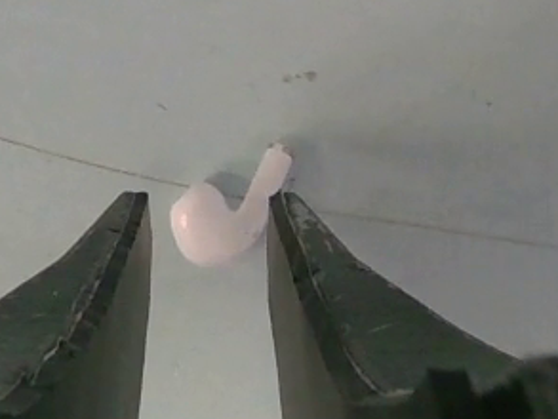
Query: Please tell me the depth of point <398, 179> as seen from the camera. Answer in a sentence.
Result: In this image, the depth of point <398, 179> is roughly 19.6 centimetres.
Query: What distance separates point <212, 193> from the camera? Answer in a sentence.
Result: The distance from the camera to point <212, 193> is 18.5 centimetres.
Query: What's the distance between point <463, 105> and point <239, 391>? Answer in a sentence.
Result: The Euclidean distance from point <463, 105> to point <239, 391> measures 8.7 centimetres.
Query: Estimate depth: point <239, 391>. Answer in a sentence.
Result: In camera coordinates, point <239, 391> has a depth of 20.4 centimetres.
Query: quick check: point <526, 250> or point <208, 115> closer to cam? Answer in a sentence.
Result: Of point <526, 250> and point <208, 115>, the one in front from the camera's view is point <208, 115>.
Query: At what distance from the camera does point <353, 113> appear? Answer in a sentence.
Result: The distance between the lens and point <353, 113> is 18.7 centimetres.
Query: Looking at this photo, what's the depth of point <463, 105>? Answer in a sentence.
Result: From the lens, point <463, 105> is about 19.3 centimetres away.
